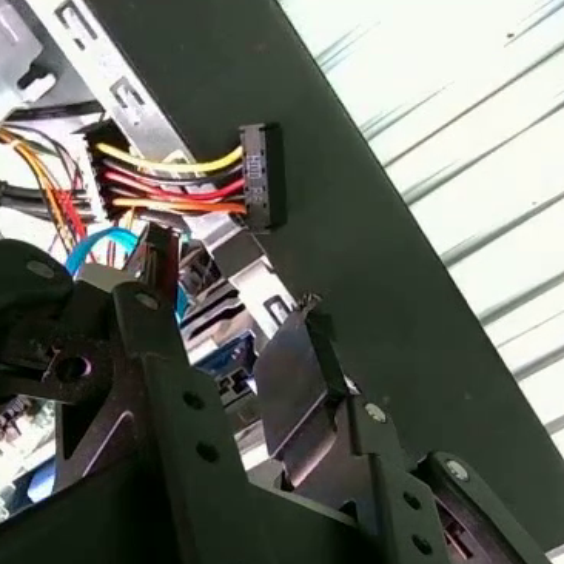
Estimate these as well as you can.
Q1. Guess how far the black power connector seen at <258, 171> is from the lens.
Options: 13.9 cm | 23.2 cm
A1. 13.9 cm

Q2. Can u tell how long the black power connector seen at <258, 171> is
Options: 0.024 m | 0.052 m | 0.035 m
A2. 0.024 m

